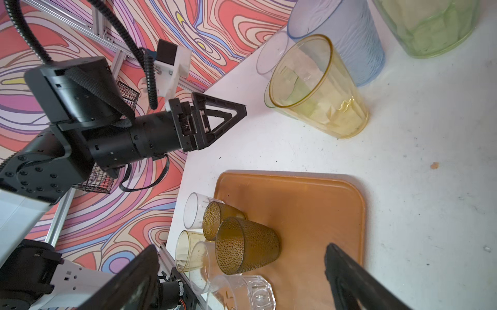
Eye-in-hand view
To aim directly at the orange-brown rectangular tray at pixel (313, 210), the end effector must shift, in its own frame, down.
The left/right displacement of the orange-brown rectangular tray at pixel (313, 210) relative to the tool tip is 12.3 centimeters to the right.
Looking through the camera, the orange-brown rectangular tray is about 28.1 centimeters away.
